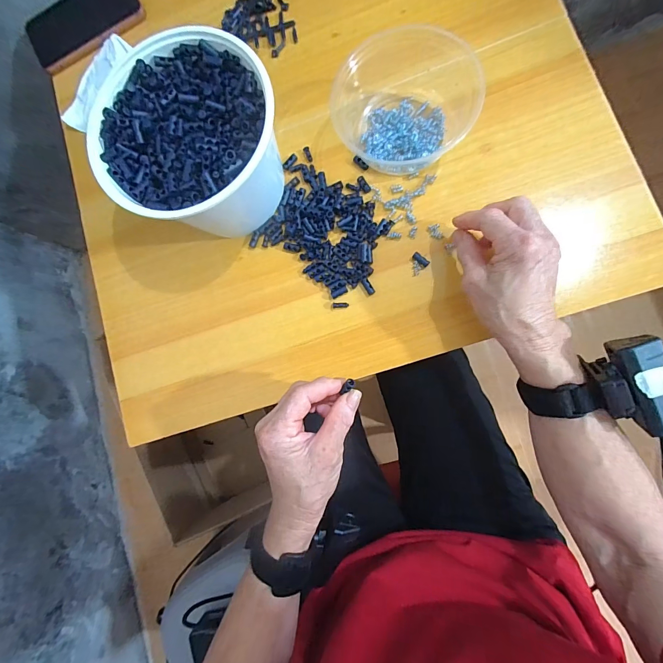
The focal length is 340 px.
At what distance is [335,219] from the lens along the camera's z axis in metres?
0.369

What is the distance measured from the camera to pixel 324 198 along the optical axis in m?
0.373

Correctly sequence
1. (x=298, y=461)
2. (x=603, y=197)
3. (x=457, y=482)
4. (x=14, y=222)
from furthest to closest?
(x=14, y=222)
(x=457, y=482)
(x=603, y=197)
(x=298, y=461)

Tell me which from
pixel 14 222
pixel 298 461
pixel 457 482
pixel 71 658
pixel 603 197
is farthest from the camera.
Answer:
pixel 14 222

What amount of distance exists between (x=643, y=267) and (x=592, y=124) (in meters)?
0.152

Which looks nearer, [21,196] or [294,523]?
[294,523]

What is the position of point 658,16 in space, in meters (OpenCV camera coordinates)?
(0.762, -0.735, 0.795)

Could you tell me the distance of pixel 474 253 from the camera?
30.5 cm

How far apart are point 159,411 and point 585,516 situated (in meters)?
0.421

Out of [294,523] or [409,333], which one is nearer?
[294,523]

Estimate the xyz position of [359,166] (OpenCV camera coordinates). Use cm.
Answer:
(3.1, -18.2, 37.7)

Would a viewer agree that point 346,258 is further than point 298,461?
Yes

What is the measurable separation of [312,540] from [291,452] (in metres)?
0.094

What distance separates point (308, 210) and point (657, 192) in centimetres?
96.7

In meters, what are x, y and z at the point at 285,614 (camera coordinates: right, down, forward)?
(-0.038, 0.229, 0.277)

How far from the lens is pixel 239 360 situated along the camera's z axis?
38.2cm

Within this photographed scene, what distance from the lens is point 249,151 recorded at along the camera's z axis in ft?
0.913

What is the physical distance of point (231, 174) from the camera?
27.9 centimetres

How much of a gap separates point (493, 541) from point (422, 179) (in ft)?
1.287

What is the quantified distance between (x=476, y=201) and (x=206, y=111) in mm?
276

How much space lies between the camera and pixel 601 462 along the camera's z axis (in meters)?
0.264

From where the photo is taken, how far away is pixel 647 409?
247 mm

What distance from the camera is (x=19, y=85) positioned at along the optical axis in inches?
21.75
